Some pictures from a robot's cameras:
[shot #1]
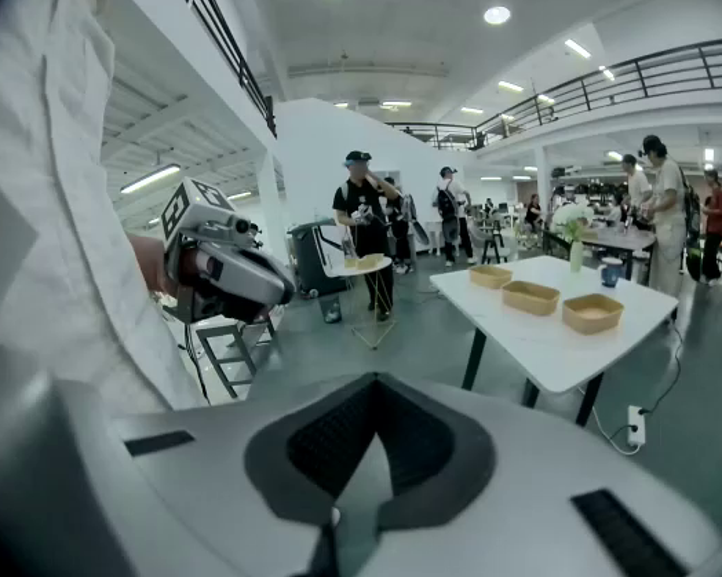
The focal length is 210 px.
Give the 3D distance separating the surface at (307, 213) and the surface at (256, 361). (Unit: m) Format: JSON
{"result_m": 2.65}
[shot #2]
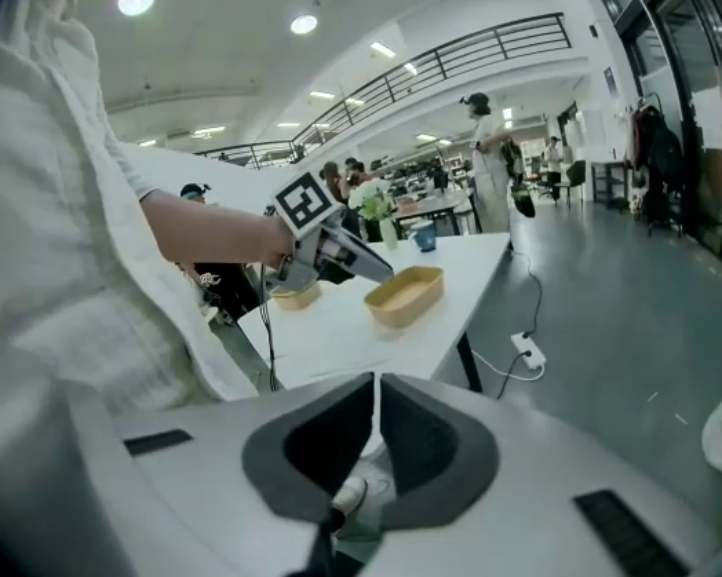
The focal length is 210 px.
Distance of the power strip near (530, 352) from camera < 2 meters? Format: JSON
{"result": true}
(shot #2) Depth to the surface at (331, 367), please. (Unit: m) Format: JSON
{"result_m": 0.34}
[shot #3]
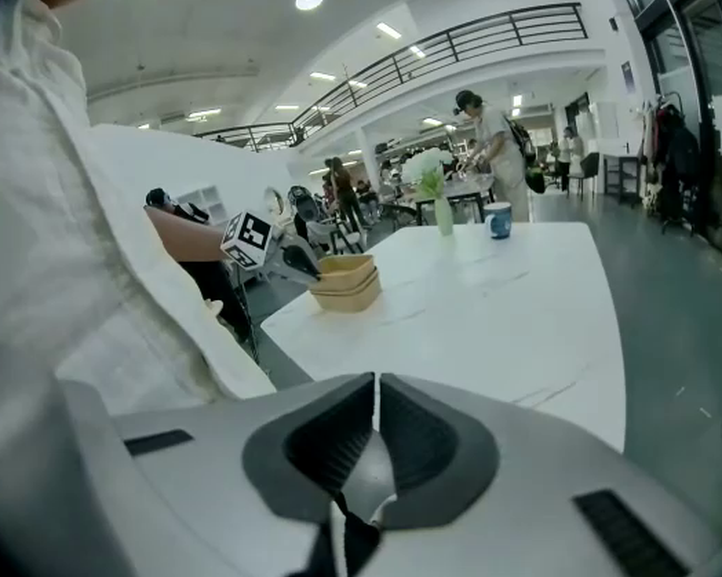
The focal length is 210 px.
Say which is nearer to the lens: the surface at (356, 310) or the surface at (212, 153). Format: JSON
{"result": "surface at (356, 310)"}
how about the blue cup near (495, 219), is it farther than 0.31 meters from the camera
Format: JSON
{"result": true}
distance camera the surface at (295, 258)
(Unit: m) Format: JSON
{"result_m": 0.42}
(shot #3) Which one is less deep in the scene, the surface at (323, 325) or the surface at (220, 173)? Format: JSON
{"result": "surface at (323, 325)"}
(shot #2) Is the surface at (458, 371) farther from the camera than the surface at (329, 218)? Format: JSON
{"result": true}
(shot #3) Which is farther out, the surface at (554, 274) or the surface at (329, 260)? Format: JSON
{"result": "surface at (329, 260)"}
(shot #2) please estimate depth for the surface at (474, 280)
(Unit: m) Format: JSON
{"result_m": 0.41}
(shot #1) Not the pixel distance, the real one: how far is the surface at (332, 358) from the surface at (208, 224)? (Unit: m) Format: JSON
{"result_m": 1.67}
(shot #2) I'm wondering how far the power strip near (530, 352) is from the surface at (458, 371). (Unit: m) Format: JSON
{"result_m": 0.42}
